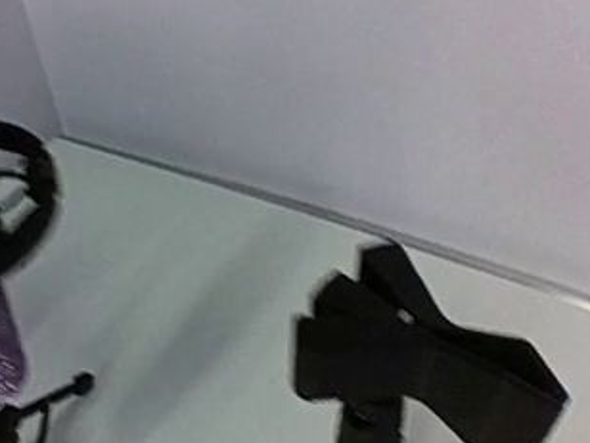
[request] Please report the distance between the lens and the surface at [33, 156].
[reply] 233mm.
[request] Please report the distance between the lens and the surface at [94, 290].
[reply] 594mm.
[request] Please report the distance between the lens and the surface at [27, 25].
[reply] 749mm.
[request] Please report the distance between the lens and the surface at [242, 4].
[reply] 583mm.
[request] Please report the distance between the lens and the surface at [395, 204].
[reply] 638mm.
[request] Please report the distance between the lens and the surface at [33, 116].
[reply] 797mm.
